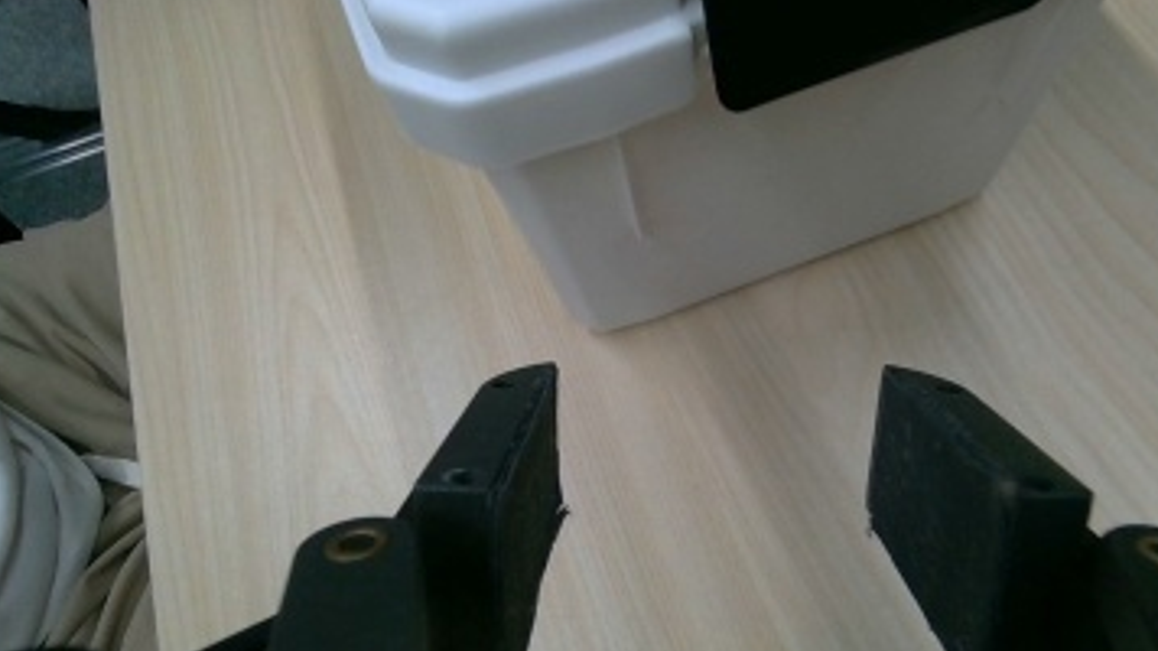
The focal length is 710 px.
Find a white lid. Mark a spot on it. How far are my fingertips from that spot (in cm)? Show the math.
Where the fingertips would meet: pixel (701, 418), depth ≈ 11.2 cm
White lid: pixel (518, 63), depth ≈ 11.8 cm
Forward = object depth - fingertip depth = 11.8 - 11.2 = 0.6 cm
Right of the fingertips ≈ -3.0 cm
Down from the fingertips ≈ -5.9 cm
Distance = √(forward² + right² + down²) = √(0.6² + (-3.0)² + (-5.9)²) = 6.6 cm
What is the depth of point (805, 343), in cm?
24.2
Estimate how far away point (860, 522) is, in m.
0.220
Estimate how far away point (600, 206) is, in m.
0.172
